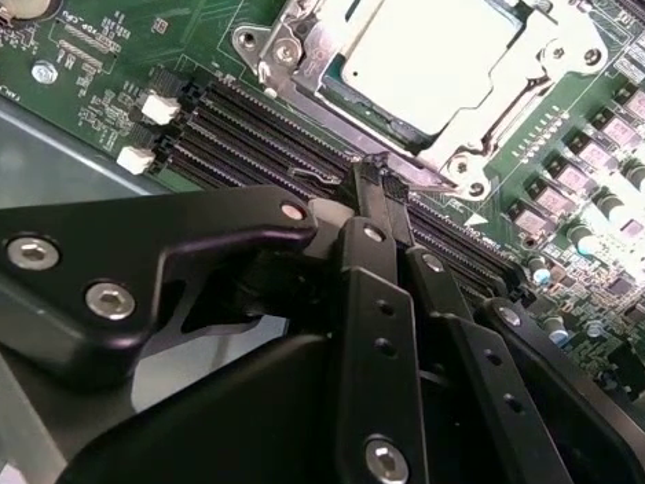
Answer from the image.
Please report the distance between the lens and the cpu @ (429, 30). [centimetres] It's 16.0 centimetres away.
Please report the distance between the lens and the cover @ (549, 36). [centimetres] It's 16.0 centimetres away.
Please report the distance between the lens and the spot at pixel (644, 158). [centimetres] It's 18.6 centimetres away.
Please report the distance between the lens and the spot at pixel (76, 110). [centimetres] It's 18.6 centimetres away.
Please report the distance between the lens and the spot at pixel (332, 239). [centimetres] It's 12.1 centimetres away.
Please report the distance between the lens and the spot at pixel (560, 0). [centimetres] It's 16.0 centimetres away.
